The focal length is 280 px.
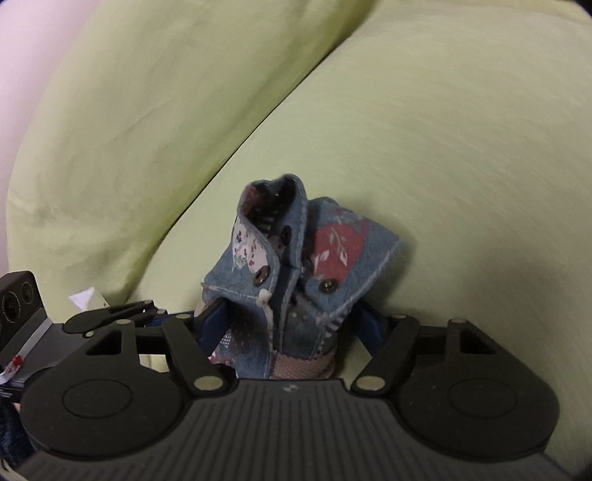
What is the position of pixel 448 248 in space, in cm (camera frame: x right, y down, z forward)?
(8.6, 0.2, 13.9)

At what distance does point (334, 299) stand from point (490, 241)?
91mm

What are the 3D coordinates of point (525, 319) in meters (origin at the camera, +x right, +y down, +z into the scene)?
(0.107, 0.035, 0.092)

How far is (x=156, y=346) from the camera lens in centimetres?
7.9

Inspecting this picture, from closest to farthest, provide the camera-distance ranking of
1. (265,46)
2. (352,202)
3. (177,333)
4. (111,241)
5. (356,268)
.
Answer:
(177,333) → (356,268) → (352,202) → (265,46) → (111,241)

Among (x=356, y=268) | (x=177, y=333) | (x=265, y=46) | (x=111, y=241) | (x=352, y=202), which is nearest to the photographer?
(x=177, y=333)

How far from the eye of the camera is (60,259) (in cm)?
48.1

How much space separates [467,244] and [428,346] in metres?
0.079

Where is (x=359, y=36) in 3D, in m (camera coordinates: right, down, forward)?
(0.108, -0.345, 0.358)

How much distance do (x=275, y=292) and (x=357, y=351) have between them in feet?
0.176

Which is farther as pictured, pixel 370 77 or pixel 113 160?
pixel 113 160

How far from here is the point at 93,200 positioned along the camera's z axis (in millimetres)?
448

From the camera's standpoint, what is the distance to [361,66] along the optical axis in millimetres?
306

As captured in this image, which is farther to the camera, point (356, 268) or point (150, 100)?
point (150, 100)

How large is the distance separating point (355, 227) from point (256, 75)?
0.387 m

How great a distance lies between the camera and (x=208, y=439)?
0.041m

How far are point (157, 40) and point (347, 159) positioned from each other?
0.382 m

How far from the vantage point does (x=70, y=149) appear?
1.230 feet

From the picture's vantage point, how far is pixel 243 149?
44.5cm

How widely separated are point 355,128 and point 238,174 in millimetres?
210

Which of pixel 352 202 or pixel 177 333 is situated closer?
pixel 177 333

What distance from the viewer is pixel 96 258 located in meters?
0.514

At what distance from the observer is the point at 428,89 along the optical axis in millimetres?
204
